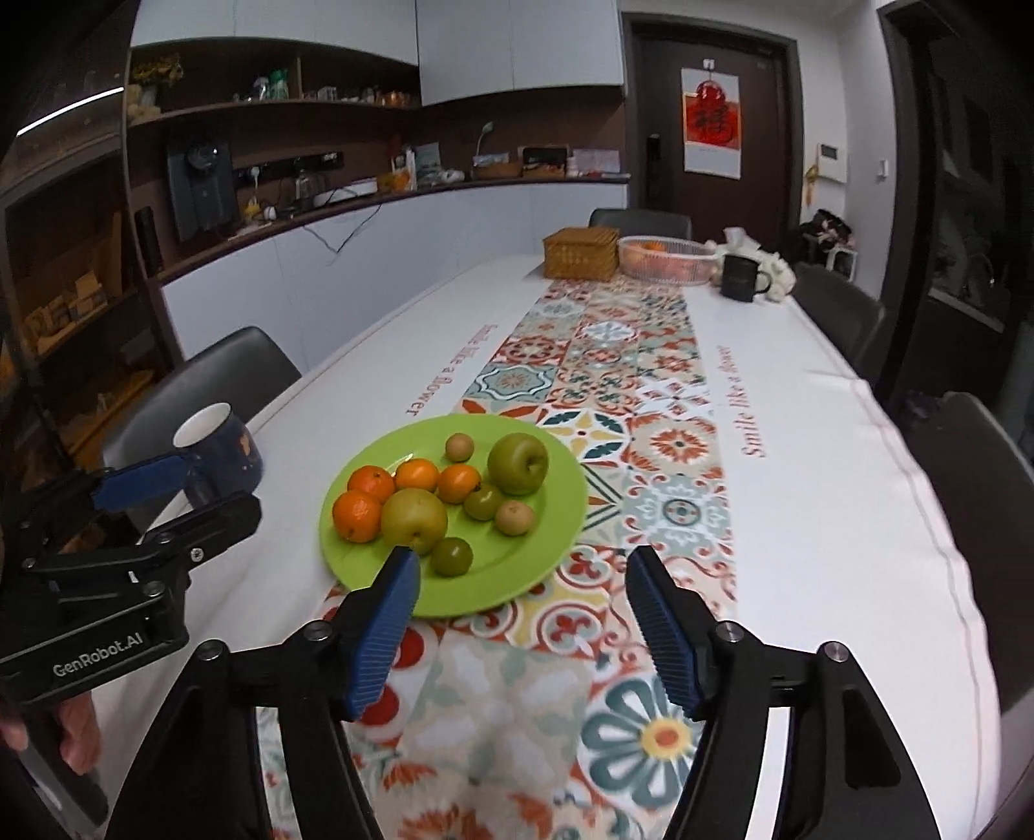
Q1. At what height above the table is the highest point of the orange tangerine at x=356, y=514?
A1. 5.1 centimeters

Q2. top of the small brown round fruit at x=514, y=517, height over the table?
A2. 3.2 centimeters

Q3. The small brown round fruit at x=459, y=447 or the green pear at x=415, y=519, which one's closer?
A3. The green pear

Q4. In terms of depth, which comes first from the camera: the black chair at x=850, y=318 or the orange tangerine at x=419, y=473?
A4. The orange tangerine

